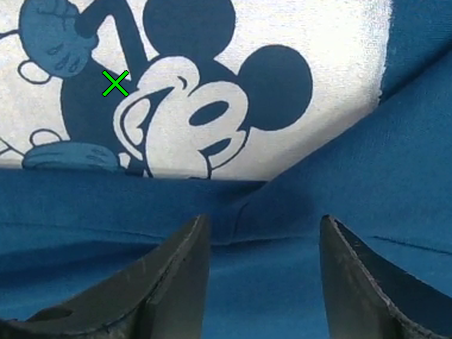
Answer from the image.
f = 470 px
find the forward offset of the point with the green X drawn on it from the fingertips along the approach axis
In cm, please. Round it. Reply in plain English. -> Roughly 3 cm ahead of the tips.
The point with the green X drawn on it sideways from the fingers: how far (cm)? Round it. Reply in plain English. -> 5 cm left, roughly.
